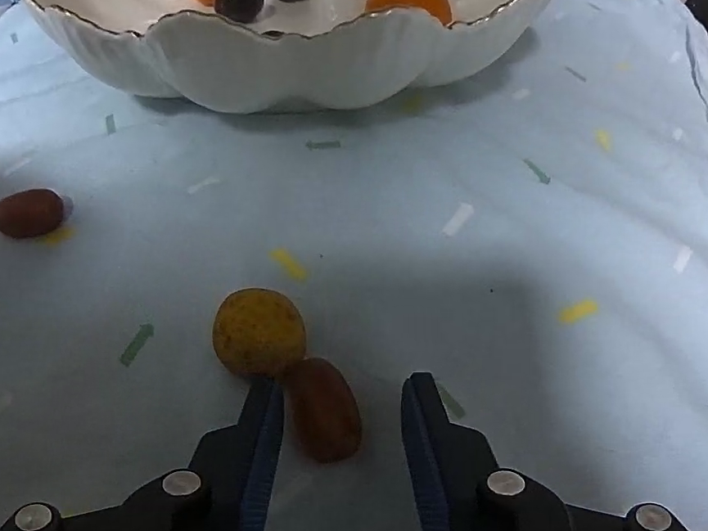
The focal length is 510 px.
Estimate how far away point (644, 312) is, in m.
0.155
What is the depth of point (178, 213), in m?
0.178
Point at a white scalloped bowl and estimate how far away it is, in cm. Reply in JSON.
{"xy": [114, 3], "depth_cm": 25.5}
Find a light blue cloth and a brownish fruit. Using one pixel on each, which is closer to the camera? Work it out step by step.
Light blue cloth: pixel (569, 232), depth ≈ 17.8 cm
Brownish fruit: pixel (323, 406), depth ≈ 12.5 cm
Compare the depths: 12.5 < 17.8
Closer: brownish fruit
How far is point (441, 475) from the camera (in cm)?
7.9
